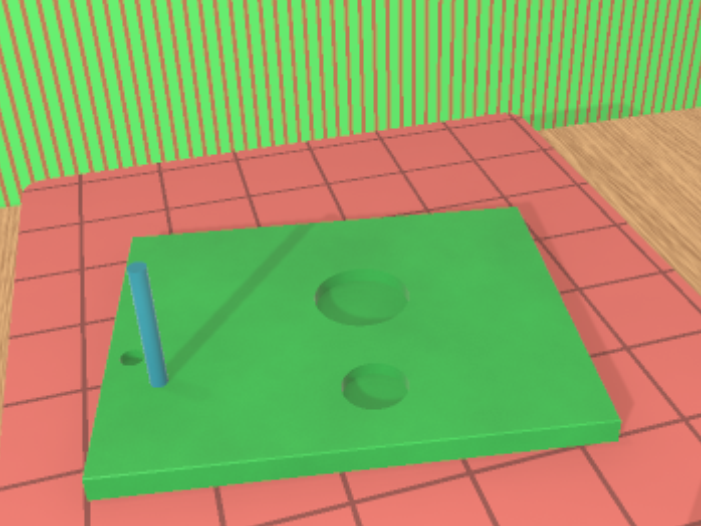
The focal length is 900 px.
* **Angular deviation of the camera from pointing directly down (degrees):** 55
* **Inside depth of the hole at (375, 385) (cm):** 0.6
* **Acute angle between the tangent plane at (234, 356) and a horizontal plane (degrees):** 0
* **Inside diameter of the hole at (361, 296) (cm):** 4.2
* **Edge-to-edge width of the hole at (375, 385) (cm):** 2.7
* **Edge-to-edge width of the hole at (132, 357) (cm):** 1.0
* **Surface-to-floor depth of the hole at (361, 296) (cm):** 0.7
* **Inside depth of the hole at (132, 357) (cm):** 0.4
